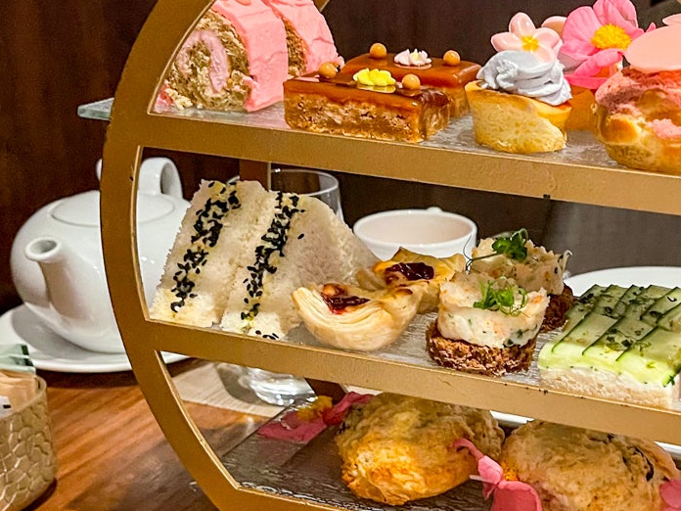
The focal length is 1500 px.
From the lens, the white teapot is about 0.941m away.
The camera is separated from the white saucer at (x=59, y=346) by 1.001m.
Relative to the camera, the scone at (x=590, y=476) sits at a depth of 0.736m.
